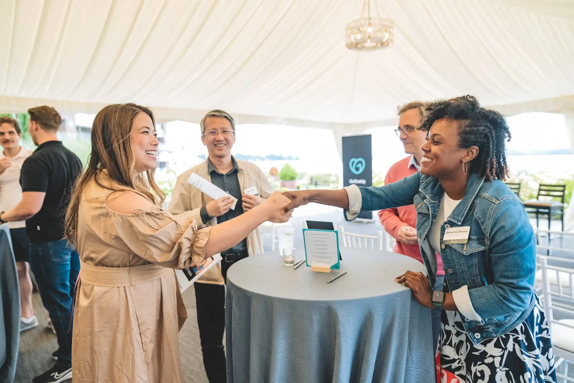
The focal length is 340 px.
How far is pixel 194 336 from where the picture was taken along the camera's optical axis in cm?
313

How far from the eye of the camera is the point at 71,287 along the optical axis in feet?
10.2

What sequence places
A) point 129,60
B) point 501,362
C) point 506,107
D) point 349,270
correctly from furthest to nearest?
point 506,107
point 129,60
point 349,270
point 501,362

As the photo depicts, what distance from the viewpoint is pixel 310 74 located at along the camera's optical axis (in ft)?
20.2

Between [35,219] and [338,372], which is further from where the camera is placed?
[35,219]

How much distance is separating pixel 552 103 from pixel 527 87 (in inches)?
29.3

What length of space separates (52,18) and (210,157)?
8.39 feet

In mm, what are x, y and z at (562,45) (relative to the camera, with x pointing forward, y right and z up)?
(4215, 3448, 1821)

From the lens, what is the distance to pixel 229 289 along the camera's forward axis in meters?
1.53

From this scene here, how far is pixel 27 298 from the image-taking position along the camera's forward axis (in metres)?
3.37

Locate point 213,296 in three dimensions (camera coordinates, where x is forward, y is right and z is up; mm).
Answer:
(2033, -443, -630)

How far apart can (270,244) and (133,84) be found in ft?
12.9

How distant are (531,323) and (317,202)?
3.29 ft

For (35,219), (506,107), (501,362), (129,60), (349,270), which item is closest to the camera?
(501,362)

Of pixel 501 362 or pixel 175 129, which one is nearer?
pixel 501 362

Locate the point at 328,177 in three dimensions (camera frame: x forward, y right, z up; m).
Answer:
(11.63, 1.44, 0.47)

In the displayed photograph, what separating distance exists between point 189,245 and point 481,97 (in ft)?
22.2

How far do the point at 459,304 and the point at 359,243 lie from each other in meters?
1.86

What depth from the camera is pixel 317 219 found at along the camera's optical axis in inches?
371

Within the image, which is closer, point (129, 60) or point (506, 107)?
point (129, 60)

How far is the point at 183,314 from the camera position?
158 cm

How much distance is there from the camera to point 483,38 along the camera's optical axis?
439 cm

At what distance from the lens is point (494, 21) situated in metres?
4.03
